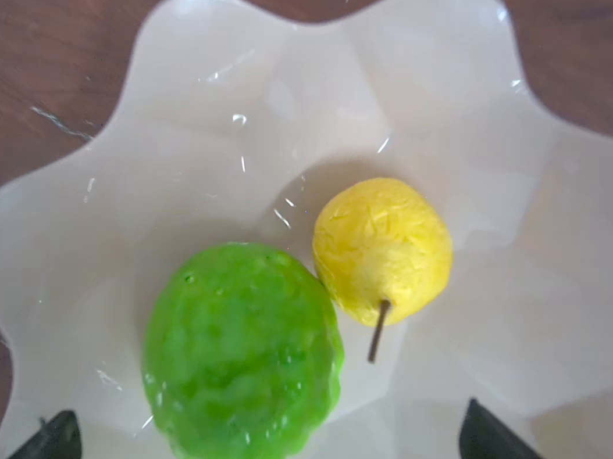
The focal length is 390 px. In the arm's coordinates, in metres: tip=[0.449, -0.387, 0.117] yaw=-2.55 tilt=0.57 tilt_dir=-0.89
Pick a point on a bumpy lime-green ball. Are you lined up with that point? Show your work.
Bumpy lime-green ball: pixel (243, 359)
Going straight down, the gripper lands at: (274, 390)
Error right in the picture ≈ -0.010 m
Error up in the picture ≈ 0.009 m
Picture right, in the arm's axes = (cos(yaw), sin(yaw)) = (cos(-2.55), sin(-2.55)) = (-0.830, -0.558)
Picture up, in the arm's axes = (-sin(yaw), cos(yaw)) = (0.558, -0.830)
Move = error right * picture right + error up * picture up = -0.010 * (-0.830, -0.558) + 0.009 * (0.558, -0.830) = (0.013, -0.002) m
Goal = tip + move = (0.449, -0.387) + (0.013, -0.002) = (0.462, -0.389) m
Length of the move = sqrt(0.013^2 + (-0.002)^2) = 0.013 m
Lined up (within 0.02 m)? 0.013 < 0.02, so yes
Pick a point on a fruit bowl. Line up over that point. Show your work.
Fruit bowl: pixel (600, 178)
Going straight down, the gripper lands at: (274, 390)
Error right in the picture ≈ 0.113 m
Error up in the picture ≈ 0.063 m
Picture right, in the arm's axes = (cos(yaw), sin(yaw)) = (cos(-2.55), sin(-2.55)) = (-0.830, -0.558)
Picture up, in the arm's axes = (-sin(yaw), cos(yaw)) = (0.558, -0.830)
Move = error right * picture right + error up * picture up = 0.113 * (-0.830, -0.558) + 0.063 * (0.558, -0.830) = (-0.059, -0.115) m
Goal = tip + move = (0.449, -0.387) + (-0.059, -0.115) = (0.390, -0.502) m
Length of the move = sqrt((-0.059)^2 + (-0.115)^2) = 0.129 m
Already lined up (within 0.02 m)? 0.129 >= 0.02, so no
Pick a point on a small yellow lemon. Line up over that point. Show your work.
Small yellow lemon: pixel (383, 250)
Going straight down, the gripper lands at: (274, 390)
Error right in the picture ≈ 0.038 m
Error up in the picture ≈ 0.040 m
Picture right, in the arm's axes = (cos(yaw), sin(yaw)) = (cos(-2.55), sin(-2.55)) = (-0.830, -0.558)
Picture up, in the arm's axes = (-sin(yaw), cos(yaw)) = (0.558, -0.830)
Move = error right * picture right + error up * picture up = 0.038 * (-0.830, -0.558) + 0.040 * (0.558, -0.830) = (-0.009, -0.054) m
Goal = tip + move = (0.449, -0.387) + (-0.009, -0.054) = (0.440, -0.441) m
Length of the move = sqrt((-0.009)^2 + (-0.054)^2) = 0.055 m
Already lined up (within 0.02 m)? 0.055 >= 0.02, so no
